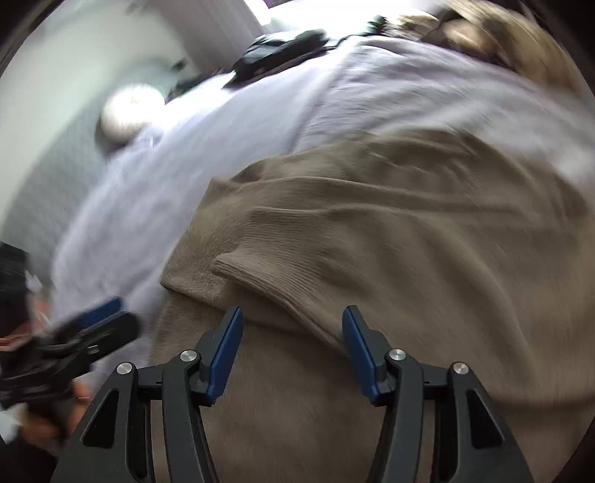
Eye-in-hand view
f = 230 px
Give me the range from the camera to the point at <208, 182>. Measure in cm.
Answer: About 29.6 centimeters.
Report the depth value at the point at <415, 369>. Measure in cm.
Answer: About 6.5 centimeters.
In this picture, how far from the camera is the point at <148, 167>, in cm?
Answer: About 41.8 centimeters.
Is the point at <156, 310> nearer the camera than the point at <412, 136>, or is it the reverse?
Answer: The point at <412, 136>.
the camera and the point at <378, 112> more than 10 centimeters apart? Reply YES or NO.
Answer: YES.
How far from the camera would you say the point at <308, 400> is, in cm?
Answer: About 11.9 centimeters.
